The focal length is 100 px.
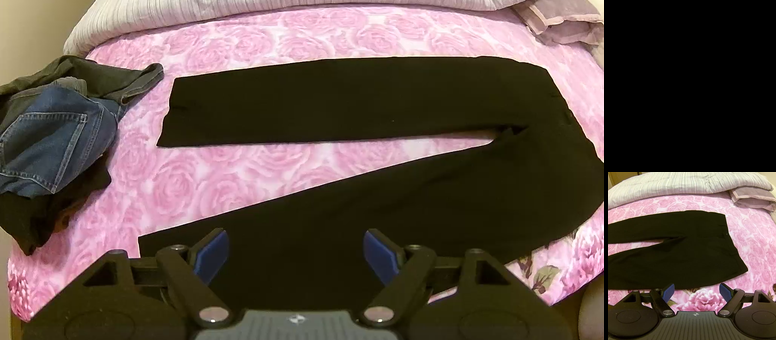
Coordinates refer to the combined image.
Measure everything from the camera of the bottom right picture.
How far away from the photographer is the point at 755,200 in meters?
0.571

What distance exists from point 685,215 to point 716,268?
1.259 feet

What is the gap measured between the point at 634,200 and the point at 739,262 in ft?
3.234

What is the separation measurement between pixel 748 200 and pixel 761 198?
0.135 metres

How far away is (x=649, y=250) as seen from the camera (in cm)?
45.8

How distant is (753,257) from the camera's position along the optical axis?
18.56 inches

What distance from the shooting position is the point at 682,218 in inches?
22.03

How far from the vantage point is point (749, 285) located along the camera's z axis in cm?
40.1

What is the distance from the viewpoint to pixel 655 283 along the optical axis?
391 mm

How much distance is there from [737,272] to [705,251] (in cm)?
19.4

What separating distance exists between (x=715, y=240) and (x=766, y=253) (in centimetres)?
36.9

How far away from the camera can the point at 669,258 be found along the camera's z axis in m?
0.447

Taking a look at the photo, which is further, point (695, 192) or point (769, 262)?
point (695, 192)

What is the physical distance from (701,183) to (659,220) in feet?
1.556

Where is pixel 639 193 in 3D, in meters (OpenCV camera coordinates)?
(-0.470, -0.567, 0.616)

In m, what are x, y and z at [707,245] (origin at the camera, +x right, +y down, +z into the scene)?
(0.080, -0.055, 0.487)

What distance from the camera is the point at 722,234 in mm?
522

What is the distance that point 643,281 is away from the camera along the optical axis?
1.274ft

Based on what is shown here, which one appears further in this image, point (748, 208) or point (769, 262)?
point (748, 208)

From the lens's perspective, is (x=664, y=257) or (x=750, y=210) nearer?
(x=664, y=257)

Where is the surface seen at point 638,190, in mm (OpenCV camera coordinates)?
(-487, -595, 606)
